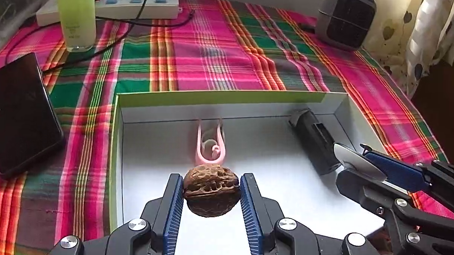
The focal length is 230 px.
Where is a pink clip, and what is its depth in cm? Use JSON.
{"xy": [210, 146], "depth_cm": 18.0}
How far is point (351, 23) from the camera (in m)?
0.354
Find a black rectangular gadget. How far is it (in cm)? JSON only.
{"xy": [316, 142], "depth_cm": 19.8}
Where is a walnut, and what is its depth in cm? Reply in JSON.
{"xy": [210, 195], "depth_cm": 10.7}
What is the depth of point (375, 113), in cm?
27.9
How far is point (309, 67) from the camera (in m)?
0.310
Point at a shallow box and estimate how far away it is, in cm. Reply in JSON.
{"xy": [338, 101], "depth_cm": 23.8}
